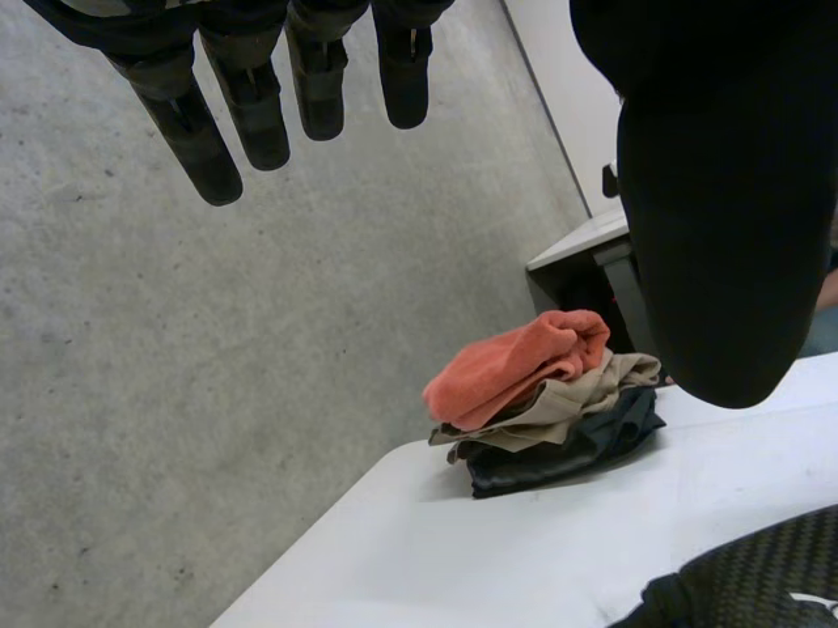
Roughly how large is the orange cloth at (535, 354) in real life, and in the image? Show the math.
Actual span: about 24.0 cm
Opposite edges: (429, 409), (602, 321)
Span in pixels = sqrt((602 - 429)^2 + (409 - 321)^2) = 194 px
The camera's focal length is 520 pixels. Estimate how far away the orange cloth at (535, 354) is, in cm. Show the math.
Depth = focal length * actual span / span in pixels = 520 * 24.0 / 194 = 64.3 cm
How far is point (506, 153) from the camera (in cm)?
197.0
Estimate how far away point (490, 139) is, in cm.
188.5
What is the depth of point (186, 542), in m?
0.650
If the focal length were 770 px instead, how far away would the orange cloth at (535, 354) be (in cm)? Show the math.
Depth = focal length * actual span / span in pixels = 770 * 24.0 / 194 = 95.3 cm
